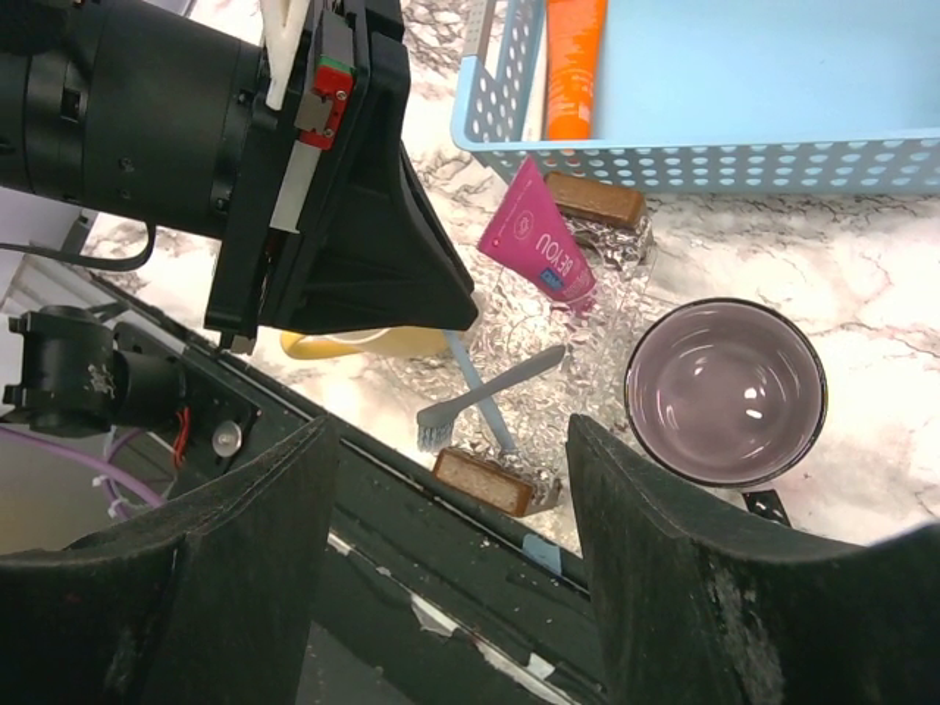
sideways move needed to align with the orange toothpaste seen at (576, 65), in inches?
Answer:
right: 3.1
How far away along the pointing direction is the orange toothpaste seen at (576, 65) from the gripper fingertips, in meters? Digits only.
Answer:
0.330
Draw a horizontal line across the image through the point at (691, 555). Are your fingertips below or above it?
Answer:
above
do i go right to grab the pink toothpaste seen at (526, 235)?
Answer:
yes
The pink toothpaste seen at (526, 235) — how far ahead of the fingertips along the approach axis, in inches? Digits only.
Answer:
5.4
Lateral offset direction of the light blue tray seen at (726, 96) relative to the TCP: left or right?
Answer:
right
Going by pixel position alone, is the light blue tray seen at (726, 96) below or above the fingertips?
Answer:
above
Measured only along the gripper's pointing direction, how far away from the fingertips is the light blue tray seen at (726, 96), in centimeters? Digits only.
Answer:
29.4
